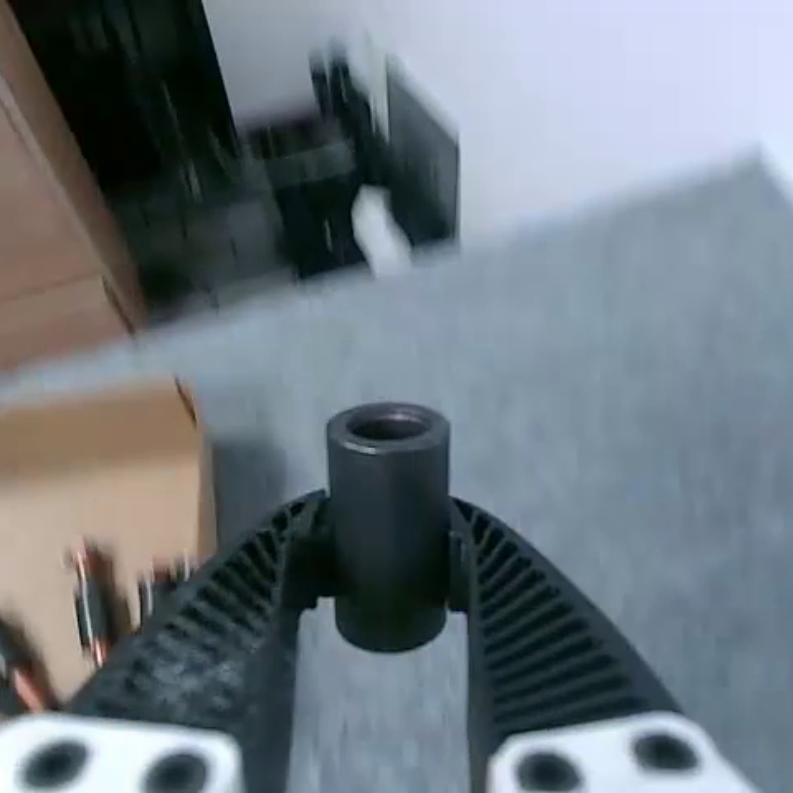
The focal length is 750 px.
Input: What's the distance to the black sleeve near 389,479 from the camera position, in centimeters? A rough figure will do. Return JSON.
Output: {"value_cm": 12}
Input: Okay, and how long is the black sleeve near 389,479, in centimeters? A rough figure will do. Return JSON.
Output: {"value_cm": 4}
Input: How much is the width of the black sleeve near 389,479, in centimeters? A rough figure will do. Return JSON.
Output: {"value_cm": 2}
